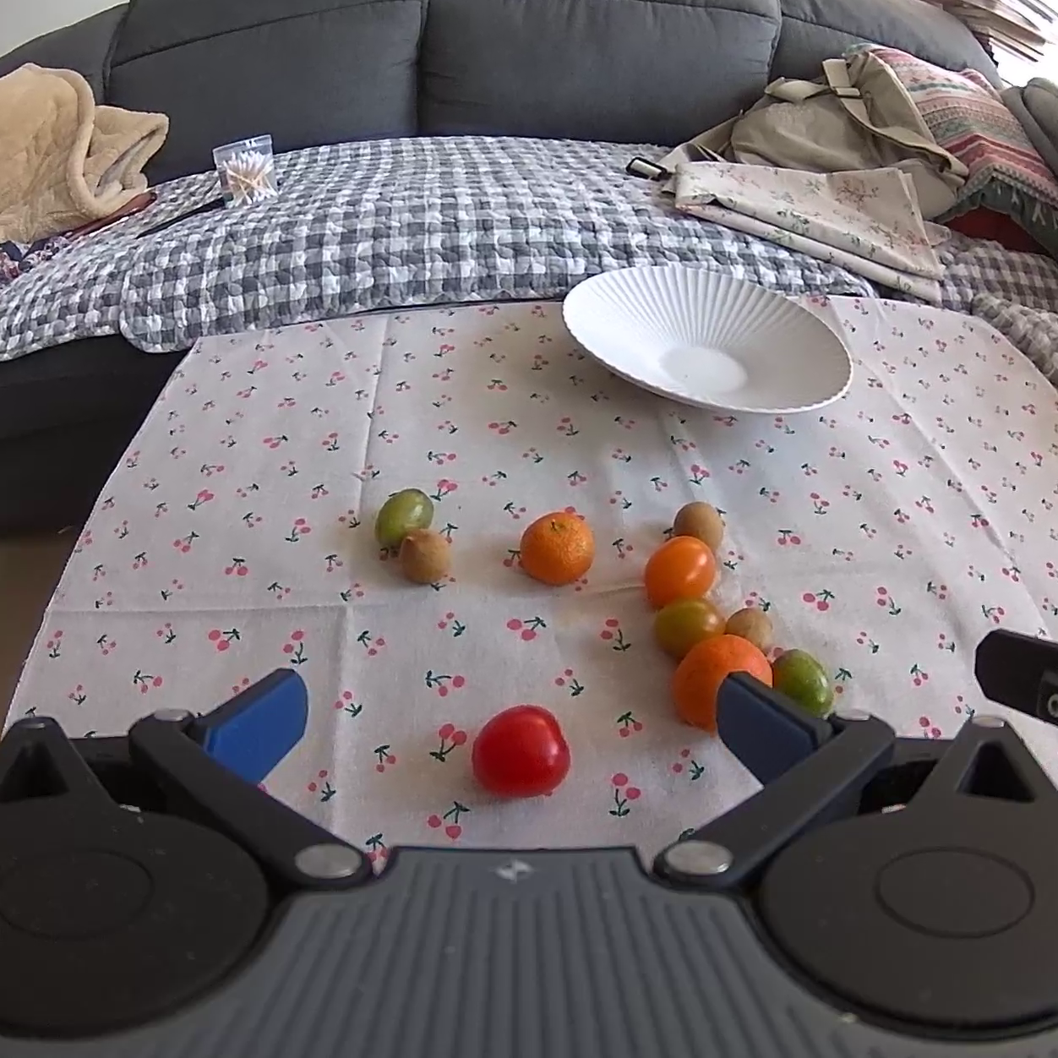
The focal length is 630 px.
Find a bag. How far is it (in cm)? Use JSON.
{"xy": [833, 145], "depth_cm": 67.2}
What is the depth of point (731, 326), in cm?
47.3
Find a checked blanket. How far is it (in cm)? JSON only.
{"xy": [395, 221], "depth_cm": 53.1}
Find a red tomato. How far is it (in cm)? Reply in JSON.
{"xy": [520, 752], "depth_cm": 22.9}
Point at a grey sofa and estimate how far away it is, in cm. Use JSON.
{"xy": [589, 35], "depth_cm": 76.6}
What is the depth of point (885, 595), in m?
0.300
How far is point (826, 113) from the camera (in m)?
0.679
